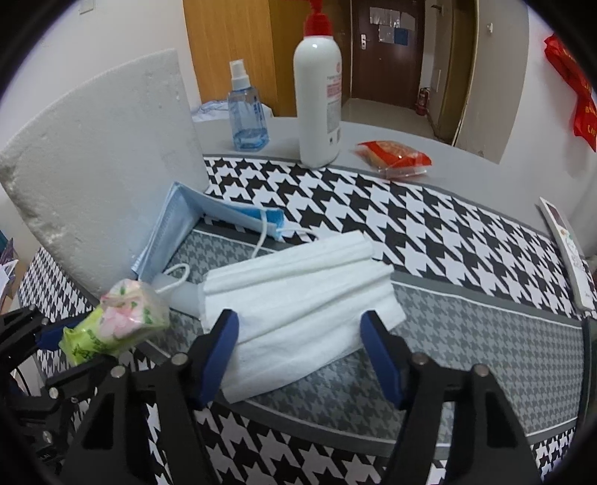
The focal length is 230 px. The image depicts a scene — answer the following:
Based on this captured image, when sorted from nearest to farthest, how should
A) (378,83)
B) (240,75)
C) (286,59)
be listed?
(240,75), (286,59), (378,83)

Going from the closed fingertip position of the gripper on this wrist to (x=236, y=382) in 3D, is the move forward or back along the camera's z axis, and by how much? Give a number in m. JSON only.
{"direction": "back", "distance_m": 0.023}

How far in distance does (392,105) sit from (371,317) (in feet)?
12.23

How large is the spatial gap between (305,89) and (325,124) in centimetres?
4.2

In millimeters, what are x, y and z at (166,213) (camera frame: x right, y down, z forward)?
(-103, -31, 155)

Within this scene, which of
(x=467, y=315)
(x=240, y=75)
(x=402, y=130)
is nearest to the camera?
(x=467, y=315)

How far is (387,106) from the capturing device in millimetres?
2668

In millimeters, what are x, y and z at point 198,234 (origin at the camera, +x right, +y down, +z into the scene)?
(-90, -18, 191)

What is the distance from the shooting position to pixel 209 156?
0.937 feet

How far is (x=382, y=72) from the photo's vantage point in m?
2.39

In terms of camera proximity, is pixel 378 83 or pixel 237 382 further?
pixel 378 83

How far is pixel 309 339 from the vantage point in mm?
119

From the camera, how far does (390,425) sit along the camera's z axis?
9.3cm

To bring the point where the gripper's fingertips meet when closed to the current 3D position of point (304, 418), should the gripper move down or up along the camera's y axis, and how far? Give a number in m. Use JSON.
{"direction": "down", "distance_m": 0.053}

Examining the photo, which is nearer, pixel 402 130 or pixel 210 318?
pixel 210 318

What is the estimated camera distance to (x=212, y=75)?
1042 mm

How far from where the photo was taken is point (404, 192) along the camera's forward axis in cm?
20.9

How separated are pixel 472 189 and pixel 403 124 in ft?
8.74

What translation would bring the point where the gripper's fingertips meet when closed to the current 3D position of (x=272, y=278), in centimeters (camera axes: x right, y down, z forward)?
(-1.8, -2.1, 1.5)

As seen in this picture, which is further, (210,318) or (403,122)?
(403,122)

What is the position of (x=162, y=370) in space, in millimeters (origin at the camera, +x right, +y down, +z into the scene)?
(-49, 42, 63)

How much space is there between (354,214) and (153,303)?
0.17m

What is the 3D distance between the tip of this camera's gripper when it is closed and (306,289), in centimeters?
1.7

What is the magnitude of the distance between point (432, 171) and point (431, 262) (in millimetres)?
146

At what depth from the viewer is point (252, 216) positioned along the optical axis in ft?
0.52

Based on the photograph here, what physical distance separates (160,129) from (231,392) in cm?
19.9

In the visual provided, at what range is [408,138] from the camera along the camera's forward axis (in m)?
0.29
